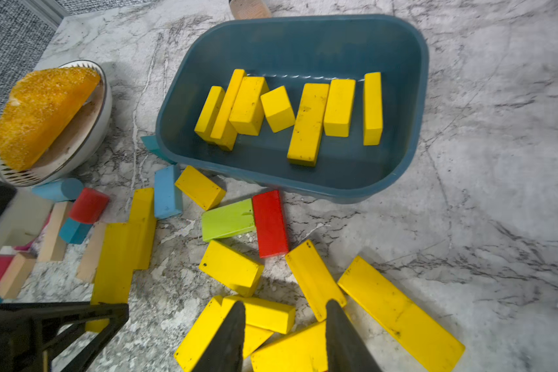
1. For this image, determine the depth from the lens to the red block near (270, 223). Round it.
About 9 inches
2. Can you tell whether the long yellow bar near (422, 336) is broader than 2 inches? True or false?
False
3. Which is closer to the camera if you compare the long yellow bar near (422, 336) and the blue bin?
The long yellow bar
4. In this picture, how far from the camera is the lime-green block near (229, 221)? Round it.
About 9 inches
